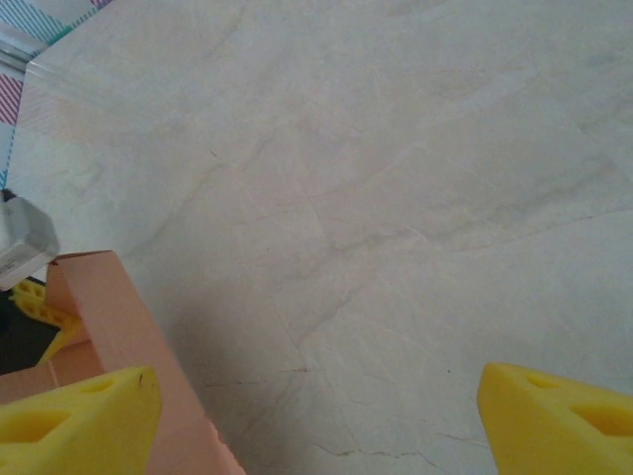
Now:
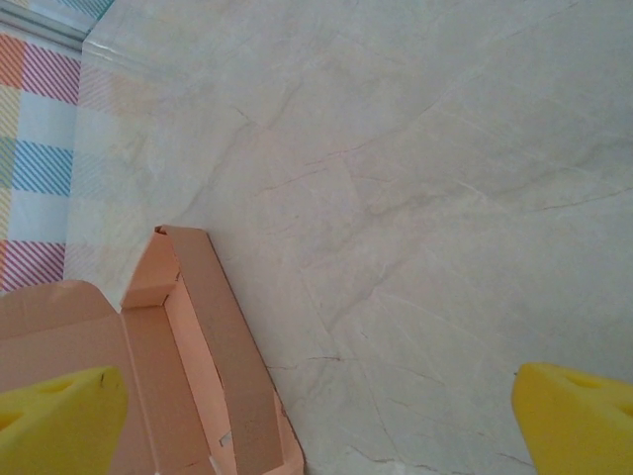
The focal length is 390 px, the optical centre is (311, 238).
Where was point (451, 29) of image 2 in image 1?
[400, 112]
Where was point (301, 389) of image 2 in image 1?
[269, 400]
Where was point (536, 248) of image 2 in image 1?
[462, 277]
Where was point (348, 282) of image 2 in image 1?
[315, 305]
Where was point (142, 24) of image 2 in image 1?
[106, 59]
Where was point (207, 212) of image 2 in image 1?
[174, 241]
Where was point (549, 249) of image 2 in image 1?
[470, 278]
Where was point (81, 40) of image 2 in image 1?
[25, 61]
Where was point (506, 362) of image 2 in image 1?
[442, 363]
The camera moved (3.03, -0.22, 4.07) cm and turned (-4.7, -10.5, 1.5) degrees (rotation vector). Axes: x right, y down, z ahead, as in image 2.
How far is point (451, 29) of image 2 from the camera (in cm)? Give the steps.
Match in image 1: (400, 112)
Lens distortion: small
Without the rotation = (400, 112) rotated by (4.7, 10.5, -1.5) degrees = (480, 63)
Shift in y = 63 - 29 = 34 px
Pixels from centre = 63 - 238 = -175 px
Depth = (focal length × move down - pixels from centre × move ahead) / shift = (390 × (-0.22) - (-175) × 4.07) / 34 = (-85.8 - (-712.25)) / 34 = 626.45 / 34 = 18.4 cm
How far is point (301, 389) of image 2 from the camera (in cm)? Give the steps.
Match in image 1: (269, 400)
Lens distortion: small
Without the rotation = (269, 400) rotated by (4.7, 10.5, -1.5) degrees = (345, 363)
Shift in x = 345 - 301 = 44 px
Pixels from centre = 345 - 311 = 34 px
Depth = (focal length × move right - pixels from centre × move ahead) / shift = (390 × 3.03 - 34 × 4.07) / 44 = (1181.7 - 138.38) / 44 = 1043.32 / 44 = 23.7 cm
